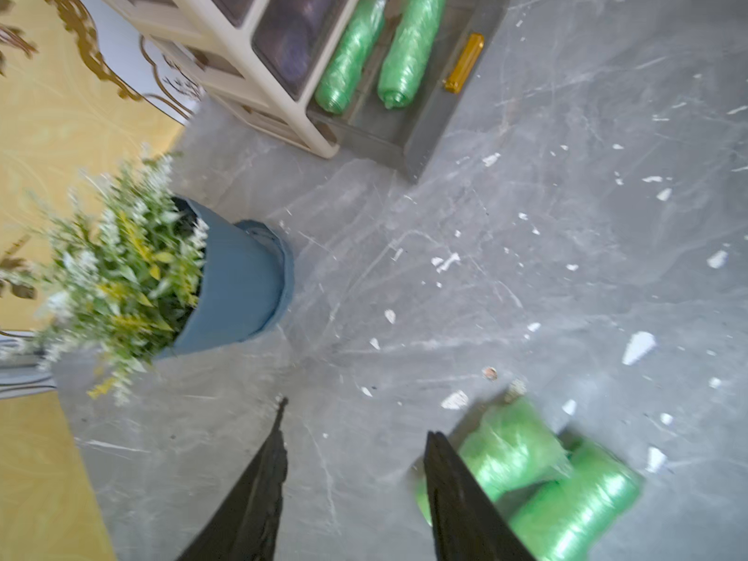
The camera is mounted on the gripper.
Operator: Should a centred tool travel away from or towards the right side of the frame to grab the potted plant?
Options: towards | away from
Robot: away from
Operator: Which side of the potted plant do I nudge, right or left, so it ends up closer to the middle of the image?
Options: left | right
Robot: left
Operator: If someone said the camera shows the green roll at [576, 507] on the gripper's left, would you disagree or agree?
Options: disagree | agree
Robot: disagree
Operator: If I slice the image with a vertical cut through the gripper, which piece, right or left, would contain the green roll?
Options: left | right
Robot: right
